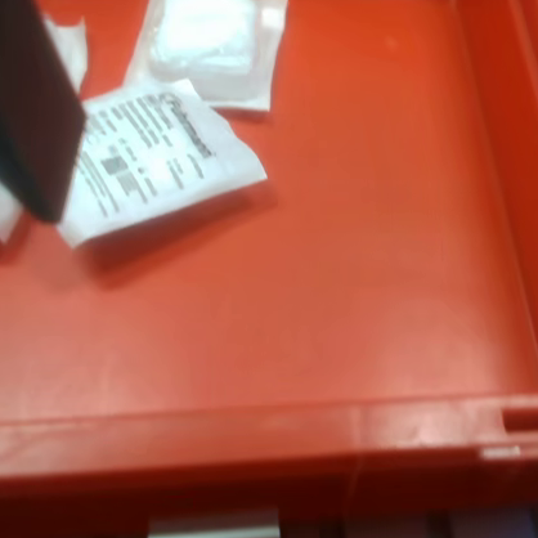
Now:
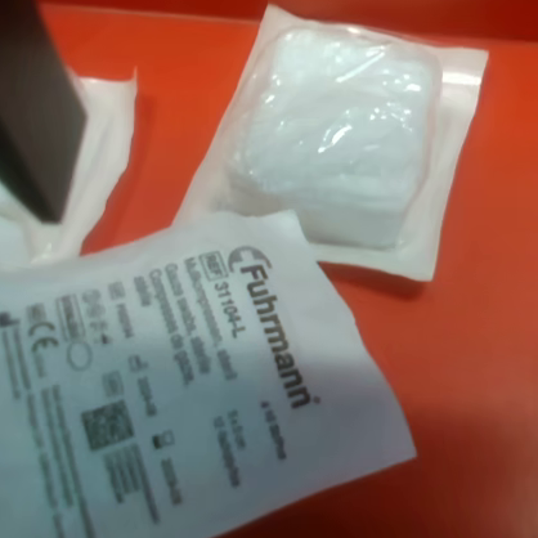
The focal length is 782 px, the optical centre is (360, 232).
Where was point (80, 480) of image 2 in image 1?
[106, 186]
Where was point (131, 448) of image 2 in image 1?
[128, 173]
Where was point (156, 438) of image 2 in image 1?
[139, 169]
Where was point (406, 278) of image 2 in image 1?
[254, 110]
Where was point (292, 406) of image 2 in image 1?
[203, 157]
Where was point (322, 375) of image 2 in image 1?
[216, 145]
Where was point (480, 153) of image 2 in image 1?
[289, 51]
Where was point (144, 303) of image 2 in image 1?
[119, 118]
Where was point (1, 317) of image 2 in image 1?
hidden
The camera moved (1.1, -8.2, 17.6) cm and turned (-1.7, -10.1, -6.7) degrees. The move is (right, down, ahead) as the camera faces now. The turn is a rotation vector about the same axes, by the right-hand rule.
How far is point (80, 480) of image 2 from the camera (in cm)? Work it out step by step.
Match in image 1: (106, 186)
Lens distortion: small
Without the rotation = (106, 186) rotated by (1.7, 10.1, 6.7) degrees = (259, 145)
Parallax in y = 145 - 480 = -335 px
Pixels from centre = 145 - 232 = -87 px
Depth = (focal length * move down - pixels from centre * move ahead) / parallax = (782 * (-8.2) - (-87) * 17.6) / (-335) = (-6412.4 - (-1531.2)) / (-335) = -4881.2 / (-335) = 14.6 cm
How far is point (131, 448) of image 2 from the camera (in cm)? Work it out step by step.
Match in image 1: (128, 173)
Lens distortion: small
Without the rotation = (128, 173) rotated by (1.7, 10.1, 6.7) degrees = (281, 134)
Parallax in y = 134 - 448 = -314 px
Pixels from centre = 134 - 232 = -98 px
Depth = (focal length * move down - pixels from centre * move ahead) / parallax = (782 * (-8.2) - (-98) * 17.6) / (-314) = (-6412.4 - (-1724.8)) / (-314) = -4687.6 / (-314) = 14.9 cm
